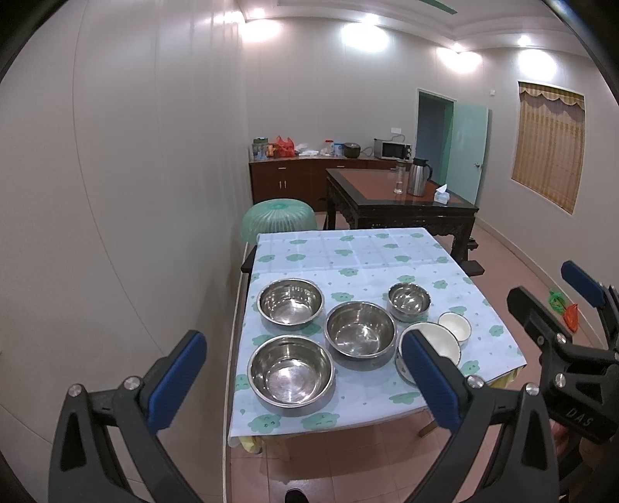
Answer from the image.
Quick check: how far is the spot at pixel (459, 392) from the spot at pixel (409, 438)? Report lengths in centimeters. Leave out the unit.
130
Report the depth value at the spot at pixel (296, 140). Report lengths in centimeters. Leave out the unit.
297
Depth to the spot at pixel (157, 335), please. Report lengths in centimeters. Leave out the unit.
55
